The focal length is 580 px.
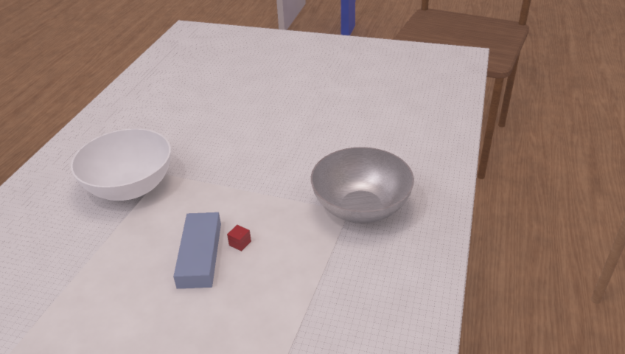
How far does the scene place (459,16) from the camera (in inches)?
89.20

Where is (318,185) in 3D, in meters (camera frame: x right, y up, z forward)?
(0.011, -0.014, 0.991)

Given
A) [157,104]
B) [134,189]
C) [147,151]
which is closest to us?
[134,189]

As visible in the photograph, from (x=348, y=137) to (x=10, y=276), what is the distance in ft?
2.111

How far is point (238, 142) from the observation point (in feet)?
3.809

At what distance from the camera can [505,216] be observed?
2048 millimetres

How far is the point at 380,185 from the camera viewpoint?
1.023 metres

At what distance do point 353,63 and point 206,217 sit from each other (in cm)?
62.6

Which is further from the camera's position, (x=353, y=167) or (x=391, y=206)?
(x=353, y=167)

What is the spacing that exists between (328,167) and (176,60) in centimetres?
62.3

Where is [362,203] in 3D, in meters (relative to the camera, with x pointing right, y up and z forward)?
(0.085, -0.045, 0.999)

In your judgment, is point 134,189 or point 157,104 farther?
point 157,104

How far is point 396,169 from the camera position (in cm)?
100.6

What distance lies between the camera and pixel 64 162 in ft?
3.704

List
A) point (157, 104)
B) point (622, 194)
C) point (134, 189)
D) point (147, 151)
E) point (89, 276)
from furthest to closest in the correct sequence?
point (622, 194)
point (157, 104)
point (147, 151)
point (134, 189)
point (89, 276)

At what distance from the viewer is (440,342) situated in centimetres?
78.3

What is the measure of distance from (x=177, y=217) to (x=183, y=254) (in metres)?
0.122

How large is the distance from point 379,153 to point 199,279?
381mm

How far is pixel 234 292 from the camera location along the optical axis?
860mm

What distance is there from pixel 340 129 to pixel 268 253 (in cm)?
36.6

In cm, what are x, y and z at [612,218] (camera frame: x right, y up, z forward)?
(104.2, -14.5, 202.1)

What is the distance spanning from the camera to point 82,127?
4.009 feet
